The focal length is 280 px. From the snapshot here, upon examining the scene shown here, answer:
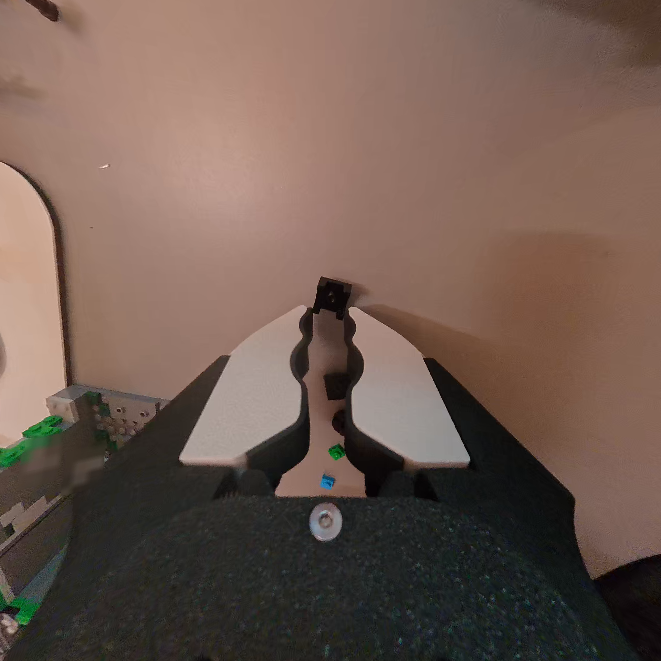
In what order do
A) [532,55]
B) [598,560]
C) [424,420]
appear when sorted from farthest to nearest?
[598,560]
[532,55]
[424,420]

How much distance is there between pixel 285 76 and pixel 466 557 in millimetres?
169

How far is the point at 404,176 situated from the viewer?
127mm

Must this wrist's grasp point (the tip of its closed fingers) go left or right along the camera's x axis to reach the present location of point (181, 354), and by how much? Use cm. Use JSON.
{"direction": "left", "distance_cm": 9.1}

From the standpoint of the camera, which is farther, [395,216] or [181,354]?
[181,354]

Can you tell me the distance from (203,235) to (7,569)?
0.211 metres

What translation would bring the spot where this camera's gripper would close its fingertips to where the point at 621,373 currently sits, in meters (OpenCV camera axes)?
(0.153, 0.031, 0.001)

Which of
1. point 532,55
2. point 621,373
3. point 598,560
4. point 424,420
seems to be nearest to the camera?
point 424,420

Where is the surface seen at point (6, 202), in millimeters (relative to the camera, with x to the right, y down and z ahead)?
(-172, -68, 147)

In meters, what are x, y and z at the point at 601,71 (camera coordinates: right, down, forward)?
(0.105, -0.100, 0.107)

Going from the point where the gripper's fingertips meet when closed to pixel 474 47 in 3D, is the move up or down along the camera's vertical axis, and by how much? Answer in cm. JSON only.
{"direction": "up", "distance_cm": 10.2}

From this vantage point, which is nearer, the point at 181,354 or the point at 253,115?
the point at 253,115

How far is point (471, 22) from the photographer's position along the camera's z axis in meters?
0.106

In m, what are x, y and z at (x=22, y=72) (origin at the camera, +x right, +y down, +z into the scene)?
(-0.144, -0.120, 0.129)

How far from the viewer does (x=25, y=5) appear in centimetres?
12.0

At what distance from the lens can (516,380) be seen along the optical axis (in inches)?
6.01

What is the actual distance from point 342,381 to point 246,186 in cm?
11.4

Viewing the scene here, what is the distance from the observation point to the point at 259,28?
115mm

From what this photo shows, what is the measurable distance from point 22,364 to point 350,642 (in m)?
0.252

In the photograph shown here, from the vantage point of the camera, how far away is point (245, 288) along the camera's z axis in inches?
6.02

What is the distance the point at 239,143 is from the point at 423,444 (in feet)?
0.480

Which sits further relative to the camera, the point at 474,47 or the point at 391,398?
the point at 474,47

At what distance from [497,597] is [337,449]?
143 mm

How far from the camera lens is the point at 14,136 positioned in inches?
5.48

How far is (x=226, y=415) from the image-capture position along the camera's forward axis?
73 mm

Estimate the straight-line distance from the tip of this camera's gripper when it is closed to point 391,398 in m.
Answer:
0.073

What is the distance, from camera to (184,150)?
0.133m
